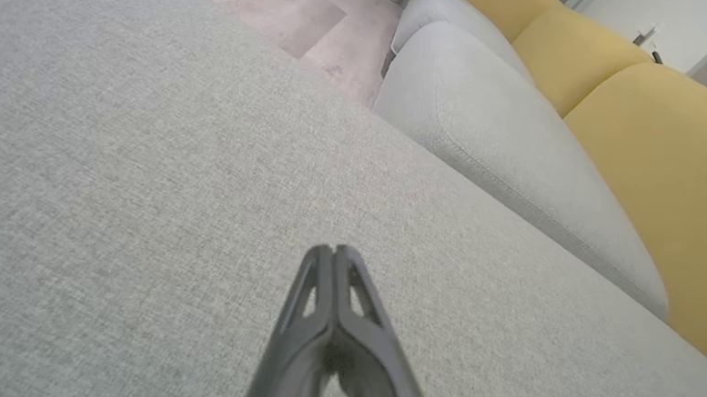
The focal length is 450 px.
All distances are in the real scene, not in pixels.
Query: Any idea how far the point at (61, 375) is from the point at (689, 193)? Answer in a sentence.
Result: The direct distance between the point at (61, 375) and the point at (689, 193) works out to 115.9 cm.
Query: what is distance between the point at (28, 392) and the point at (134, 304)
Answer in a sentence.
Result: The 3D distance between the point at (28, 392) and the point at (134, 304) comes to 4.0 cm.
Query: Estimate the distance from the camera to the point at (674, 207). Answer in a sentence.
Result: The distance between the lens and the point at (674, 207) is 96.4 cm.
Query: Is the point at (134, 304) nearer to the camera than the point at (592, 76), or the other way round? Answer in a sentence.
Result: Between the point at (592, 76) and the point at (134, 304), the lens is nearest to the point at (134, 304).
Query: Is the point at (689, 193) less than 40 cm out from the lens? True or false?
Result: False
